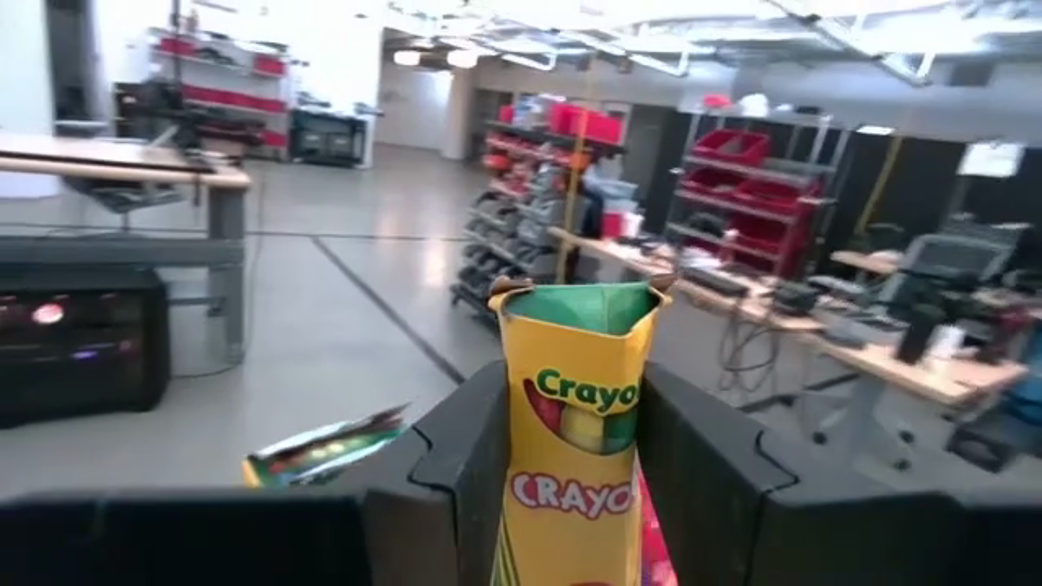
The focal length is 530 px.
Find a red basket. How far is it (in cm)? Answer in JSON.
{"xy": [739, 147], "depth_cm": 456.0}
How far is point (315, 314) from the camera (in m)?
3.05
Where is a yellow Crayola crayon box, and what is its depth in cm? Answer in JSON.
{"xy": [577, 389], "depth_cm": 8.8}
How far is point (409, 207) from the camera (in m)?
5.69
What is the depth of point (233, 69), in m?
5.28
